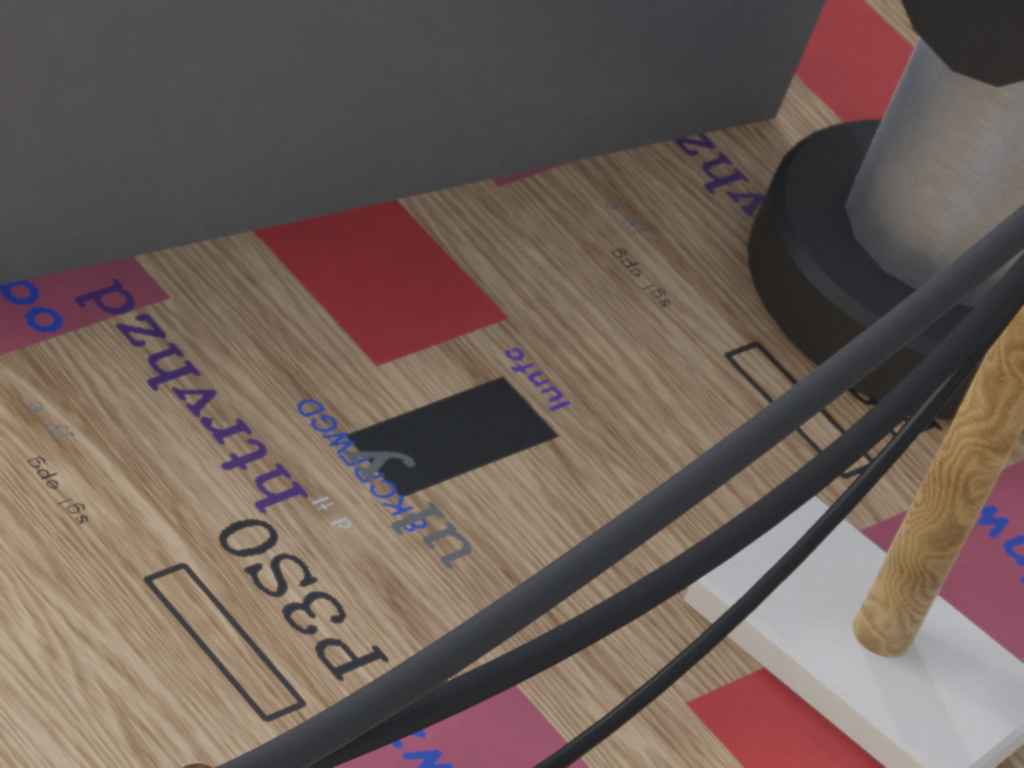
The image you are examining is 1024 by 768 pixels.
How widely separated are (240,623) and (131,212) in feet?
0.554

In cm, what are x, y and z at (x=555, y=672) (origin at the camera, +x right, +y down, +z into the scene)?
(1.4, 9.4, 144.3)

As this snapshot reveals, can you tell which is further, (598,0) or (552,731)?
(598,0)

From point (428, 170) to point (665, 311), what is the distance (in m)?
0.099

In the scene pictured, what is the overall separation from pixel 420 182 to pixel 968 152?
0.198m

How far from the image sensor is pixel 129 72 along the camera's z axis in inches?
57.29

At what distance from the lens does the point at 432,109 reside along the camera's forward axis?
1563 millimetres

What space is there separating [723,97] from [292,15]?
0.235 metres

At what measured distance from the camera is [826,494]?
1.543 meters

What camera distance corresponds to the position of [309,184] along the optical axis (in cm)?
155.5

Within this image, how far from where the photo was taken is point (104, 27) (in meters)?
1.432

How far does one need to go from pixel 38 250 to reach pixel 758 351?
0.267 meters

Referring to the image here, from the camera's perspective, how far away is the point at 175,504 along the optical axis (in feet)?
4.752

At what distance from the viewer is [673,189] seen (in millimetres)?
1640

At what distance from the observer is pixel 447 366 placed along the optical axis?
5.035 feet

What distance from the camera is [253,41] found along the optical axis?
147.9 centimetres

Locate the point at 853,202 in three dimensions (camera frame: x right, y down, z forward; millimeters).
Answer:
(123, -65, 1598)

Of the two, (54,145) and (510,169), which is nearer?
(54,145)

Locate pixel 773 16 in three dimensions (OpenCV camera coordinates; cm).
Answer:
(9.7, -13.6, 163.9)

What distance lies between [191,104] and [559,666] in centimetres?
22.6
